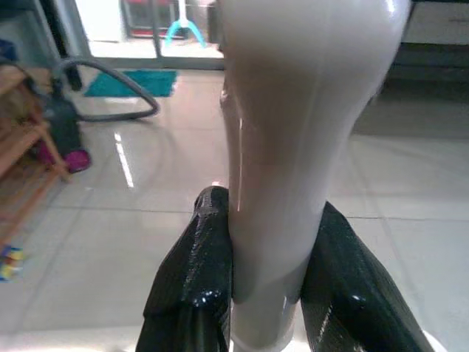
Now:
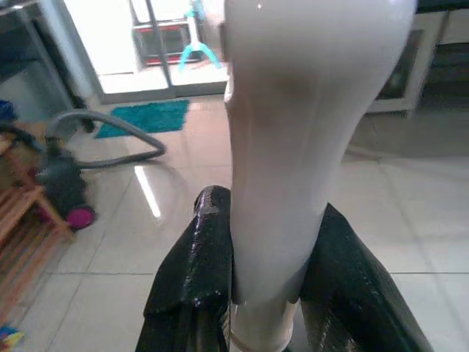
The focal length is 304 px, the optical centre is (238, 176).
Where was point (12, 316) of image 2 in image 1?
[13, 239]
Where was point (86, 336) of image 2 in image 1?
[86, 257]
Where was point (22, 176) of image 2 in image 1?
[32, 109]
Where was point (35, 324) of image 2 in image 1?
[36, 246]
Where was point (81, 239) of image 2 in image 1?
[77, 180]
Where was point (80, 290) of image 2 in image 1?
[77, 222]
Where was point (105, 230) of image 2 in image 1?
[99, 174]
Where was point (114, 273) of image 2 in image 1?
[110, 209]
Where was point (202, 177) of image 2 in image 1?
[190, 137]
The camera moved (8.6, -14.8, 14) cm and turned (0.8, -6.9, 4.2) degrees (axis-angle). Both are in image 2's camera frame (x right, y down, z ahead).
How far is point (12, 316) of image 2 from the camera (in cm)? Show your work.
Same point in image 1: (13, 239)
Lens distortion: small
With the camera's turn undone = (13, 239) rotated by (-0.8, 6.9, -4.2) degrees = (69, 252)
Parallax in y = 252 - 316 = -64 px
Pixels from centre = 252 - 176 = 76 px
Depth = (focal length * move down - pixels from centre * move ahead) / parallax = (304 * (-14.8) - 76 * 14) / (-64) = (-4499.2 - 1064) / (-64) = -5563.2 / (-64) = 86.9 cm
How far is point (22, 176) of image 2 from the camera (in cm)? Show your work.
Same point in image 1: (32, 109)
Lens distortion: small
With the camera's turn undone = (32, 109) rotated by (-0.8, 6.9, -4.2) degrees = (78, 131)
Parallax in x = 78 - 22 = 56 px
Pixels from centre = 78 - 238 = -160 px
Depth = (focal length * move right - pixels from centre * move ahead) / parallax = (304 * 8.6 - (-160) * 14) / 56 = (2614.4 - (-2240)) / 56 = 4854.4 / 56 = 86.7 cm
